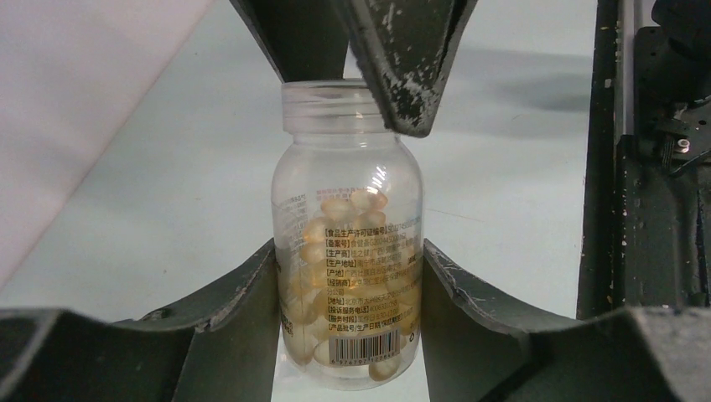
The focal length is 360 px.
- For this image, determine the depth of the spot at pixel (324, 173). (in centimetres)
- The spot at pixel (324, 173) has a depth from the camera of 10.2 cm.
- What's the camera's distance to the spot at pixel (193, 220)? (in centimetres)
- The depth at the spot at pixel (193, 220) is 47.9 cm.
- I'd like the distance from the camera to the spot at pixel (601, 270). (in centimetres)
- From the viewpoint of this photo, the spot at pixel (601, 270) is 34.0 cm away.
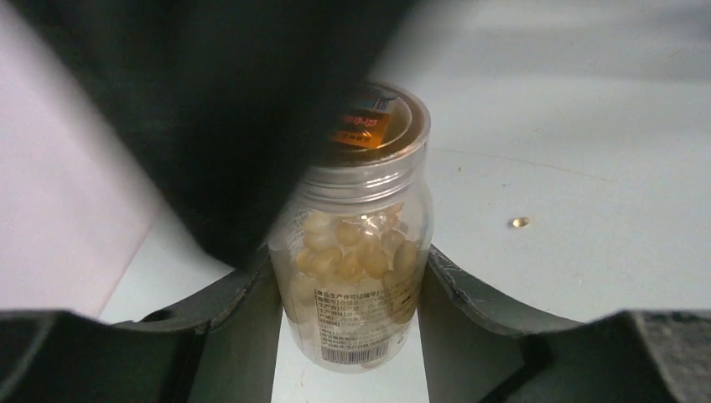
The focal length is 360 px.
- For this image, determine the depth of the spot at pixel (568, 316). (in centimetres)
- The spot at pixel (568, 316) has a depth from the camera of 30.5 cm.
- What's the camera's distance to the spot at pixel (176, 283)? (in centimetres)
- The depth at the spot at pixel (176, 283) is 52.6 cm.
- I'd like the distance from the camera to the spot at pixel (251, 194). (in centimetres)
- From the viewpoint of this photo, the spot at pixel (251, 194) is 6.3 cm away.
